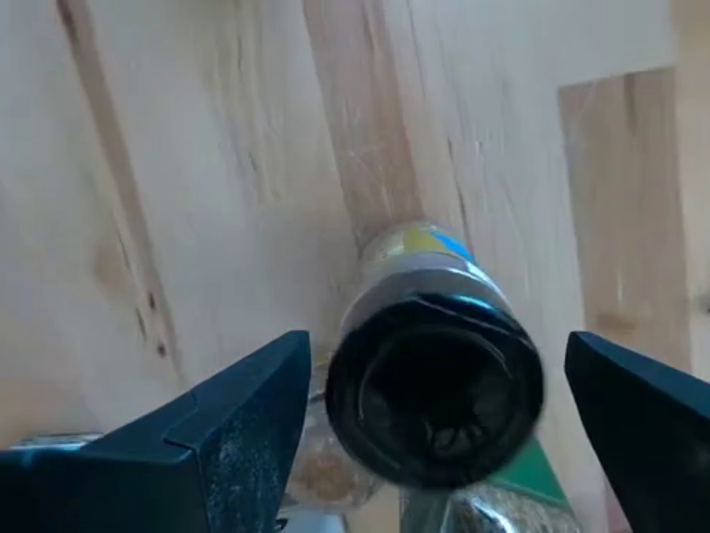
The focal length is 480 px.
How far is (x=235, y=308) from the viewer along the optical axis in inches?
7.99

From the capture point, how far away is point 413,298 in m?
0.087

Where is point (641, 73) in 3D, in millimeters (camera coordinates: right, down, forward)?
(107, -72, 169)

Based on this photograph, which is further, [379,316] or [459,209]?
[459,209]

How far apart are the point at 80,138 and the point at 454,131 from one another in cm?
14.3

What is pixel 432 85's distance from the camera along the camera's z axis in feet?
0.579

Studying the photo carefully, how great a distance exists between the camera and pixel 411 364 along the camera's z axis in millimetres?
87

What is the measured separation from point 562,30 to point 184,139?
14.7cm

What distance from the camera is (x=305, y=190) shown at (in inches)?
7.46

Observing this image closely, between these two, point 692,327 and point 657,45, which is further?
point 692,327

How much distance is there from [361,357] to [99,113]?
159mm

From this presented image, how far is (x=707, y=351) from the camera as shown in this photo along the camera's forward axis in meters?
0.190

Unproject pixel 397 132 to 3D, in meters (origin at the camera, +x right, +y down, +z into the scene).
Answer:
(0.017, -0.051, 0.182)

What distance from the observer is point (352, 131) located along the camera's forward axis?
0.183 m

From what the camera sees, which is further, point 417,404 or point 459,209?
point 459,209

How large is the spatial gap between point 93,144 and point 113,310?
0.219 feet

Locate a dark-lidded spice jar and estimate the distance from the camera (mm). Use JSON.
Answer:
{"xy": [432, 388], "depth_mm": 87}

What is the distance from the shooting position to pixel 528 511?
0.412 feet
